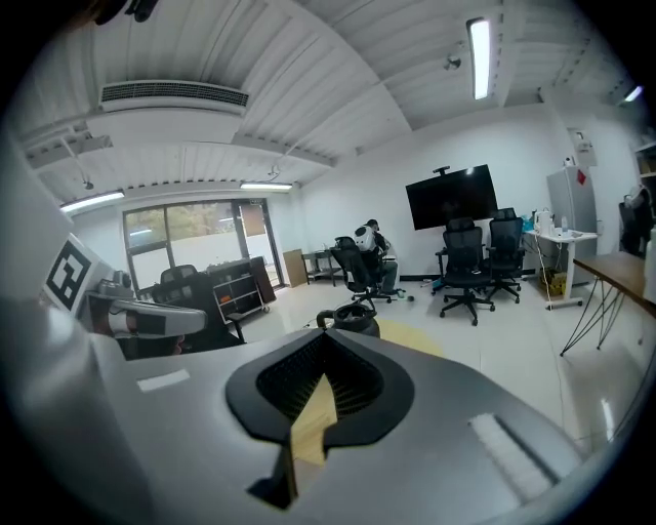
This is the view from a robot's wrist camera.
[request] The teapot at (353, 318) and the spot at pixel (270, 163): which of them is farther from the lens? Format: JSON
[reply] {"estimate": "spot at pixel (270, 163)"}
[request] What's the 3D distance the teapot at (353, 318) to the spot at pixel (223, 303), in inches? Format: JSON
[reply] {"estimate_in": 107.2}
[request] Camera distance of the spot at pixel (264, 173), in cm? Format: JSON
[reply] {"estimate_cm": 324.6}
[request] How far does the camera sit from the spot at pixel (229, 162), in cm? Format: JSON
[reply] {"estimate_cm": 237.2}
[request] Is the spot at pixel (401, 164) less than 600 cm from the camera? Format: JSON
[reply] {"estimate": true}
